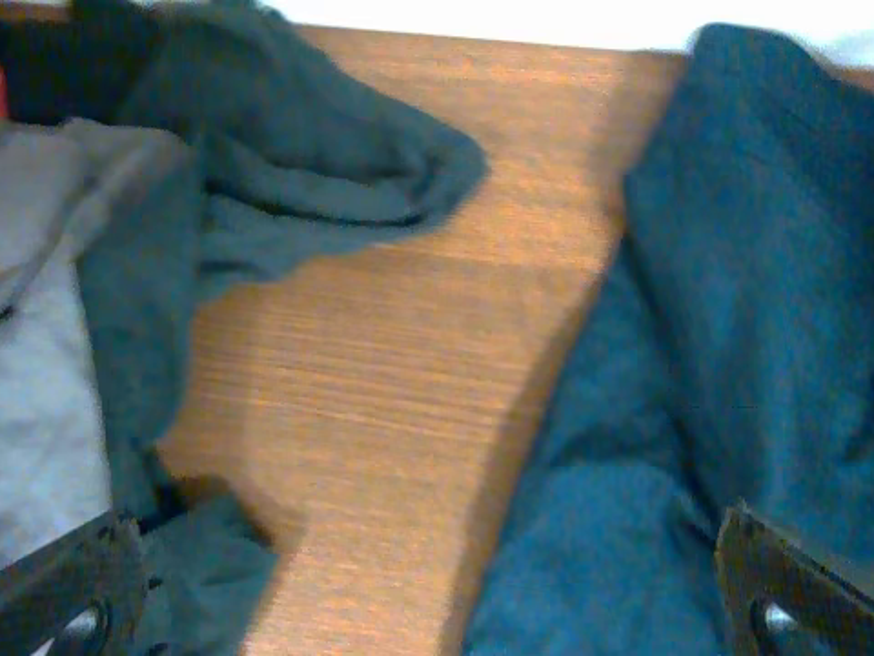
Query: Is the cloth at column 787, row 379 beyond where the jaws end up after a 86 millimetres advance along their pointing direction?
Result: Yep
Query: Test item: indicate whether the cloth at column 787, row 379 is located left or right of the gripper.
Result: For the cloth at column 787, row 379, it's right.
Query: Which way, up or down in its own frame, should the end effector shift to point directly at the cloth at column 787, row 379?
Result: Shift down.
